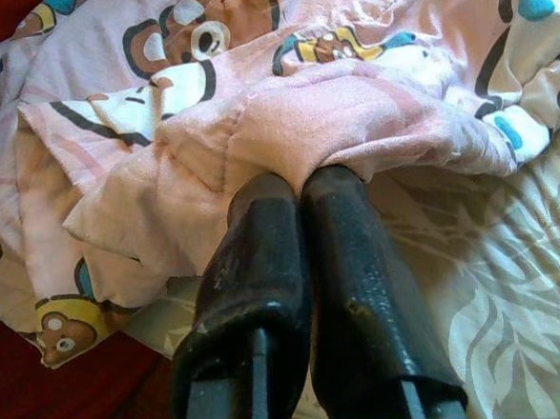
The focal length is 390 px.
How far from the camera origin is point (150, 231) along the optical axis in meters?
0.136

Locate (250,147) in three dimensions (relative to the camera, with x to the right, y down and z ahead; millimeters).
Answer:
(-8, -16, 97)

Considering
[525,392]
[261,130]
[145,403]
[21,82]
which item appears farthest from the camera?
[145,403]

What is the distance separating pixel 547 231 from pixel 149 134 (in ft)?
1.035

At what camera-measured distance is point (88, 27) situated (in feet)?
1.357

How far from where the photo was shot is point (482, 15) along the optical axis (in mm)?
306

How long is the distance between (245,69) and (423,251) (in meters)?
0.225

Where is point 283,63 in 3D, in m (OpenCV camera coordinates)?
(0.003, -0.126, 0.324)

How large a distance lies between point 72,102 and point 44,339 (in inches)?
7.63

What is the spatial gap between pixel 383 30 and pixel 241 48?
0.437 ft

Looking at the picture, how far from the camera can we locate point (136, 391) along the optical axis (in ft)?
2.571

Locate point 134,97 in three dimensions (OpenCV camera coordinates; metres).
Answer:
(-0.126, -0.097, 0.328)

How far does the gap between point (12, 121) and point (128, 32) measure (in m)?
0.162

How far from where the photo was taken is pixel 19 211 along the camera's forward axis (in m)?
0.307

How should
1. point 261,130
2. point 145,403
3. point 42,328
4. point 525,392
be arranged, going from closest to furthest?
point 261,130 → point 525,392 → point 42,328 → point 145,403

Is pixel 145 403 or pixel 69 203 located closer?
pixel 69 203

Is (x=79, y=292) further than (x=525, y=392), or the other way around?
(x=79, y=292)

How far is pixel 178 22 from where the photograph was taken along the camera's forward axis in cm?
44.7

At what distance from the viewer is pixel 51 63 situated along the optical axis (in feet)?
1.230

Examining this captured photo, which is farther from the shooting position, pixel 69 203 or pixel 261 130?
pixel 69 203

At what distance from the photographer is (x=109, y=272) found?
0.960 feet

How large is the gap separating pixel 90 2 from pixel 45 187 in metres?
0.270

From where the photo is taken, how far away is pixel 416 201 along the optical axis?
0.944 feet
